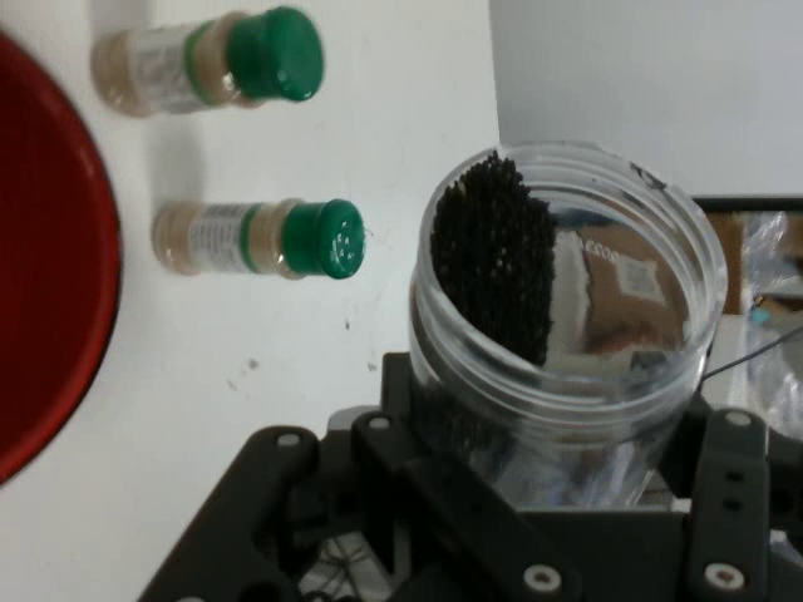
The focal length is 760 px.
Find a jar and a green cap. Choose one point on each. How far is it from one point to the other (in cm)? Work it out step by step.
Jar: at (241, 59), depth ≈ 29.8 cm
Green cap: at (274, 53), depth ≈ 29.2 cm
Gap in the image plane ≈ 1.4 cm
Depth gap = 29.8 - 29.2 = 0.6 cm
Distance = √(gap in the image plane² + depth gap²) = √(1.4² + 0.6²) = 1.5 cm
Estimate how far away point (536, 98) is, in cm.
107.0
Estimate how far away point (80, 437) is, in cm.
34.4
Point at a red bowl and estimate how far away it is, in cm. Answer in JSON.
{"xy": [59, 241], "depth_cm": 28.0}
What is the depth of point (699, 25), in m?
0.910
